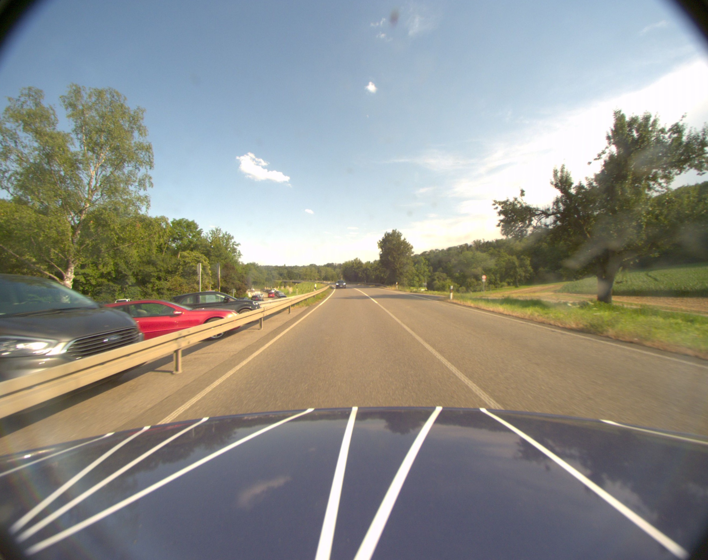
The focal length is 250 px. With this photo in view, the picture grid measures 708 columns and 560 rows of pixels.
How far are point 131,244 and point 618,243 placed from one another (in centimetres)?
2977

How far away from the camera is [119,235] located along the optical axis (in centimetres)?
1476

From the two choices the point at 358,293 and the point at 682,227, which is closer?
the point at 682,227

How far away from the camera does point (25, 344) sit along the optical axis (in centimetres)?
277

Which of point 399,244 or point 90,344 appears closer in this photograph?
point 90,344

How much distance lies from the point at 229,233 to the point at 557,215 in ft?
251

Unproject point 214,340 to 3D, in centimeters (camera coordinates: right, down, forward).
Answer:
(-305, 125, 537)

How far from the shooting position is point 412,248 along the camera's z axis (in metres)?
46.4

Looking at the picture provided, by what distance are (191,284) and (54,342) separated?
38688 millimetres

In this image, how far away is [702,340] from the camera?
7.64 m

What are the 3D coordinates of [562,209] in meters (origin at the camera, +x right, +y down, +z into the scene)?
(13.84, -4.88, 16.66)

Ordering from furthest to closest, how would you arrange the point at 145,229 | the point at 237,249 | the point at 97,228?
the point at 237,249 → the point at 145,229 → the point at 97,228

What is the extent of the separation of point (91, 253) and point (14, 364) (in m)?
19.3

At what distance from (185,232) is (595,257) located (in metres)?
68.7

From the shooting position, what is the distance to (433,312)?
11604 mm

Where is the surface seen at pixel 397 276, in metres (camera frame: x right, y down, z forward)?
(7.41, -1.16, 44.12)

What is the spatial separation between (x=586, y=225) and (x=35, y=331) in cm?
2320

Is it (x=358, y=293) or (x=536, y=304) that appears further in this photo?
(x=358, y=293)

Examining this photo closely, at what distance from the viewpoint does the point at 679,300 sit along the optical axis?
121ft

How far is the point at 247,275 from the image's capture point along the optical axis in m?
58.4

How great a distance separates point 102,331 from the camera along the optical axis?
11.5 feet

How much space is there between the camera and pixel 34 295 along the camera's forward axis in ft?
12.9

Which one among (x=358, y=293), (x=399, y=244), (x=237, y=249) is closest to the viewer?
(x=358, y=293)
